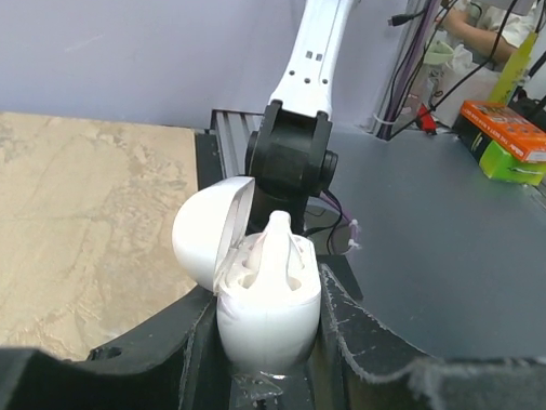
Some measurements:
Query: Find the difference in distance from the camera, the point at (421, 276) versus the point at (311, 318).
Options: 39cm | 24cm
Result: 39cm
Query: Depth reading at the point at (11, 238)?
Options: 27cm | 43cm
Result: 43cm
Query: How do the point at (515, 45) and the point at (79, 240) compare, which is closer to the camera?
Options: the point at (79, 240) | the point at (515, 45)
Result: the point at (79, 240)
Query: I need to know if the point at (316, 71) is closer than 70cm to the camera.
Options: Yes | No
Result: Yes
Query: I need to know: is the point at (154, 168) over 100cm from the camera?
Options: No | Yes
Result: No
